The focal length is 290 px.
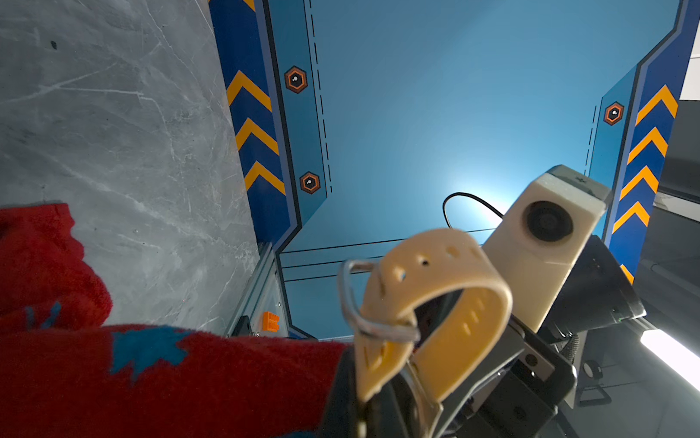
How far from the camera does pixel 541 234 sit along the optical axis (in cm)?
14.2

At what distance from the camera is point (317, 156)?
0.62 meters

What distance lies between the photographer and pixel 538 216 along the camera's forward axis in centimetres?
14.0

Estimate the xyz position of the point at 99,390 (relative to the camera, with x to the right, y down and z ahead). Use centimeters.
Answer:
(-8.4, 5.3, 10.5)

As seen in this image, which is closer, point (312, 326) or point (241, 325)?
point (241, 325)

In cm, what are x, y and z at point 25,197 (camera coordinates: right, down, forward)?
(-18.9, -1.2, 17.8)

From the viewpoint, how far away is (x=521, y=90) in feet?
1.88

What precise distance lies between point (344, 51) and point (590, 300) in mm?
526

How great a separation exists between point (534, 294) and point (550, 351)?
0.03m

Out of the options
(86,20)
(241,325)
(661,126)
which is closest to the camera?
(86,20)

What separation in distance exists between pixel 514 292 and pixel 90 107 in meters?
0.32

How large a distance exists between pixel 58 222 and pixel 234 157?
32.6 centimetres

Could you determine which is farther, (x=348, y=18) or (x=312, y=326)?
(x=312, y=326)

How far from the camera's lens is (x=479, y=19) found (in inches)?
20.61

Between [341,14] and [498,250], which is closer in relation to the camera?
[498,250]

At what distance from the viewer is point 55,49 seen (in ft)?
0.65

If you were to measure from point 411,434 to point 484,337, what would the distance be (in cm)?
3.6

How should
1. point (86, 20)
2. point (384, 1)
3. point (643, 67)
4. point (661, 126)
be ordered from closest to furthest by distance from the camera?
point (86, 20) → point (384, 1) → point (643, 67) → point (661, 126)

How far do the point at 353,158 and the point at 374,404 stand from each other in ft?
1.87

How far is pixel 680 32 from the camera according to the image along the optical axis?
533 mm

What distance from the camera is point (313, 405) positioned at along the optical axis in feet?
0.33

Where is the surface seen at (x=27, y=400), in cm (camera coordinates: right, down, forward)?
(-10.5, 5.5, 10.3)

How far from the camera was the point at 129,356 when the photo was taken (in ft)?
0.37
